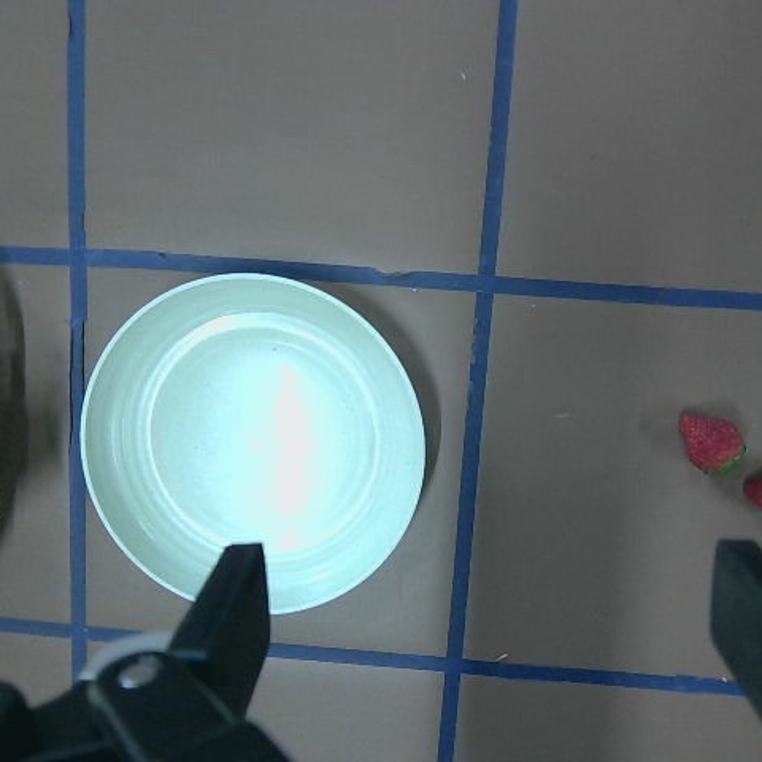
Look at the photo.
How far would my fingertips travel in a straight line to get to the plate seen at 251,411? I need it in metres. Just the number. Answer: 0.300
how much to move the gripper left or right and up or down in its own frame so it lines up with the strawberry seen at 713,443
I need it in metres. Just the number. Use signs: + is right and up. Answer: (0.135, -0.048)
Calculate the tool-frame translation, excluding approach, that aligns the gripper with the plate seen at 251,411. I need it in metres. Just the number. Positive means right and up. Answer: (-0.125, -0.038)
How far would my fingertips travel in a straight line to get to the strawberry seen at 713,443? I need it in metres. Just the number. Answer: 0.284
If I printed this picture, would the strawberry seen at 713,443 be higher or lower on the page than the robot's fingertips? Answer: higher
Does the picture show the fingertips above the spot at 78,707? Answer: yes
